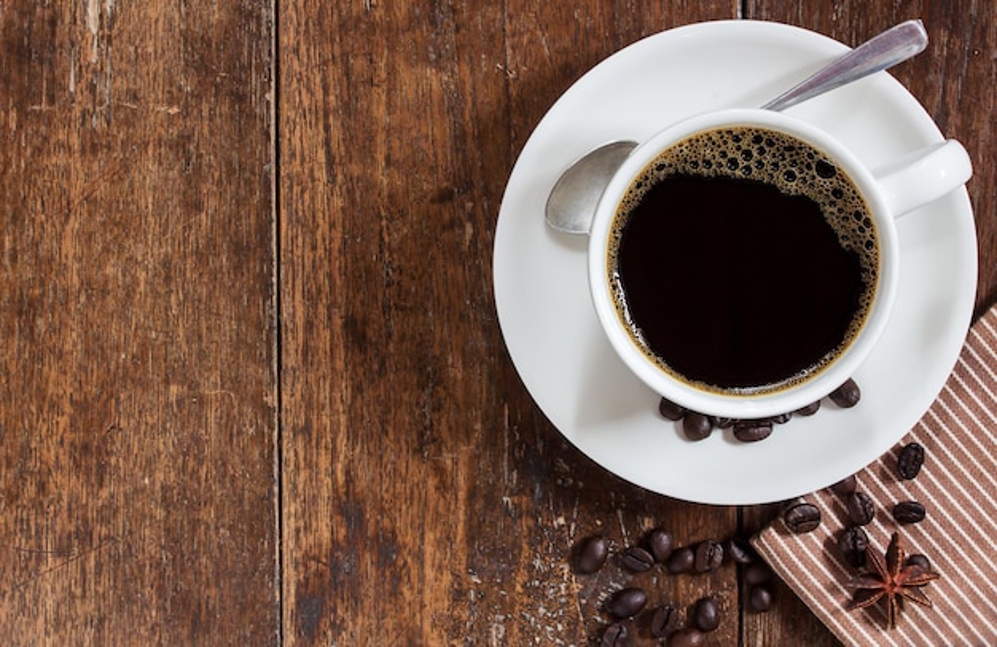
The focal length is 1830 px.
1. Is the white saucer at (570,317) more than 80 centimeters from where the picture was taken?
no
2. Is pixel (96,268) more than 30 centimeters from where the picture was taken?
yes
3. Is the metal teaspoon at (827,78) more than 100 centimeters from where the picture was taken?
no
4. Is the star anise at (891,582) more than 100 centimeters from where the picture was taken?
no
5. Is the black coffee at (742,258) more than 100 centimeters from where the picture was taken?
no
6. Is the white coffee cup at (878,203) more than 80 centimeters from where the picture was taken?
no
